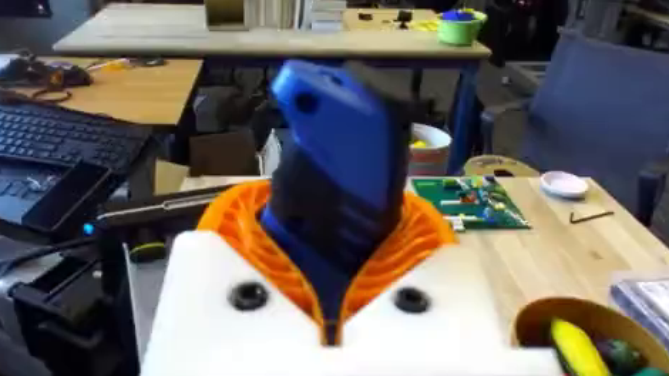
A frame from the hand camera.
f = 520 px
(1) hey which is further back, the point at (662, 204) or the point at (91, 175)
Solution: The point at (662, 204).
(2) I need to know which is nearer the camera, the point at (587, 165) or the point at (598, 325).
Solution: The point at (598, 325).
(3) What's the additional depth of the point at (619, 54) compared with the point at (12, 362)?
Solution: 1.29 meters.
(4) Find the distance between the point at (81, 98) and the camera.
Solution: 1.37 meters.
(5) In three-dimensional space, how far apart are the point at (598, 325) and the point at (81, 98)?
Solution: 1.30 meters.
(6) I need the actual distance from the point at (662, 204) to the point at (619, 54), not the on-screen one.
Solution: 1.35 meters.
